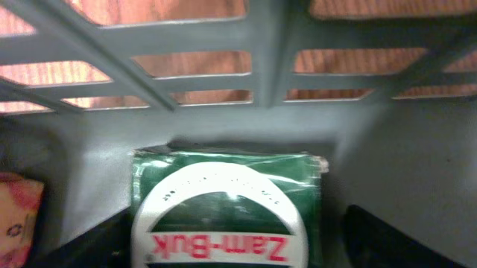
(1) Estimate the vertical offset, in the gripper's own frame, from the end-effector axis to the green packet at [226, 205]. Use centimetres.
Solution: up by 1.9 cm
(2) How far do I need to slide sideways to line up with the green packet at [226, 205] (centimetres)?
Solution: left by 0.3 cm
